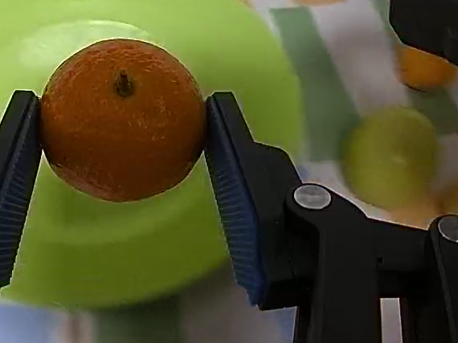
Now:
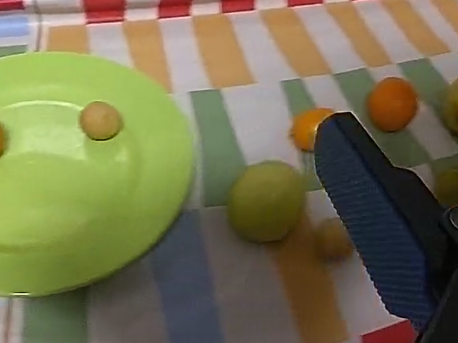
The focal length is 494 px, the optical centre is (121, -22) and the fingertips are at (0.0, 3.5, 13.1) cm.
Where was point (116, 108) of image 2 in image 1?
[182, 28]
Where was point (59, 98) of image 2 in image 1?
[108, 16]
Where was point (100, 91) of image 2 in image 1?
[160, 6]
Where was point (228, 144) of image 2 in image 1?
[328, 78]
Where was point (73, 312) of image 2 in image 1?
[160, 318]
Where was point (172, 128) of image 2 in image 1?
[256, 54]
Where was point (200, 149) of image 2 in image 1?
[296, 83]
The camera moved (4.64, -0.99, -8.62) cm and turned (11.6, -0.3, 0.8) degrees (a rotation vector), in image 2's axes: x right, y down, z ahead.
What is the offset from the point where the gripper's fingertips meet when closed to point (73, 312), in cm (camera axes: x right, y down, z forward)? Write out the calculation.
Same point in image 1: (160, 318)
Lens distortion: large, but it has little effect on this depth
Without the rotation = (160, 318) rotated by (-11.6, 0.3, -0.8) degrees = (177, 491)
Disparity in y = 491 - 312 = 179 px
Pixels from centre = 491 - (-22) = 513 px
Depth = (focal length * move down - pixels from centre * move ahead) / disparity = (494 * (-0.99) - 513 * (-8.62)) / 179 = (-489.06 - (-4422.06)) / 179 = 3933 / 179 = 22.0 cm
Right of the camera ≈ -2.6 cm
Down from the camera ≈ 17.9 cm
From the fingertips = (right, down, depth) - fingertips = (-2.6, 17.9, 22.0) - (0.0, 3.5, 13.1) = (-2.6, 14.4, 8.9) cm
Between the fingers? no
